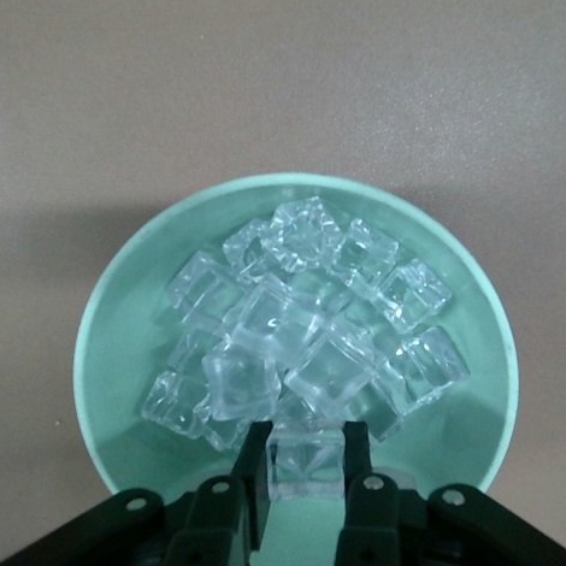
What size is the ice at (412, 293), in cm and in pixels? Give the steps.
True size ≈ 2.3 cm
Edges: (385, 319), (434, 273)
Size in pixels = √((434 − 385)² + (319 − 273)²) = 67 px
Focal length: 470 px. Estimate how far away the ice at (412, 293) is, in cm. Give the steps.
Depth = focal length × true size / size in pixels = 470 × 2.3 / 67 = 16.1 cm
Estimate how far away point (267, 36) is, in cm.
16.9
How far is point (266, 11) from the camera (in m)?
0.167
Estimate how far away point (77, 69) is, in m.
0.172
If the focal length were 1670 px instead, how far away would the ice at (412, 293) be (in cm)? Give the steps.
Depth = focal length × true size / size in pixels = 1670 × 2.3 / 67 = 57.3 cm
